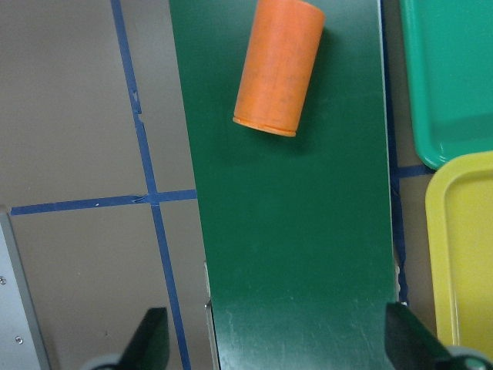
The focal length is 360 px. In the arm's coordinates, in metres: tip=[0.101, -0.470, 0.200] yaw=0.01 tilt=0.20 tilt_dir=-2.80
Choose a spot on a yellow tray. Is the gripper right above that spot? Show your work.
Yellow tray: pixel (459, 193)
Going straight down, the gripper lands at: (293, 234)
Error right in the picture ≈ 0.141 m
Error up in the picture ≈ 0.025 m
Picture right, in the arm's axes = (cos(yaw), sin(yaw)) = (cos(0.01), sin(0.01)) = (1.000, 0.010)
Picture up, in the arm's axes = (-sin(yaw), cos(yaw)) = (-0.010, 1.000)
Move = error right · picture right + error up · picture up = 0.141 · (1.000, 0.010) + 0.025 · (-0.010, 1.000) = (0.141, 0.026) m
Target = tip + move = (0.101, -0.470) + (0.141, 0.026) = (0.242, -0.444) m
Distance to move = √(0.141² + 0.026²) = 0.143 m
Lined up (within 0.02 m)? 0.143 ≥ 0.02, so no
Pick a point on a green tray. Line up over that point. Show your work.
Green tray: pixel (447, 32)
Going straight down, the gripper lands at: (293, 234)
Error right in the picture ≈ 0.122 m
Error up in the picture ≈ 0.160 m
Picture right, in the arm's axes = (cos(yaw), sin(yaw)) = (cos(0.01), sin(0.01)) = (1.000, 0.010)
Picture up, in the arm's axes = (-sin(yaw), cos(yaw)) = (-0.010, 1.000)
Move = error right · picture right + error up · picture up = 0.122 · (1.000, 0.010) + 0.160 · (-0.010, 1.000) = (0.120, 0.161) m
Target = tip + move = (0.101, -0.470) + (0.120, 0.161) = (0.221, -0.309) m
Distance to move = √(0.120² + 0.161²) = 0.201 m
Lined up to begin with (within 0.02 m)? 0.201 ≥ 0.02, so no
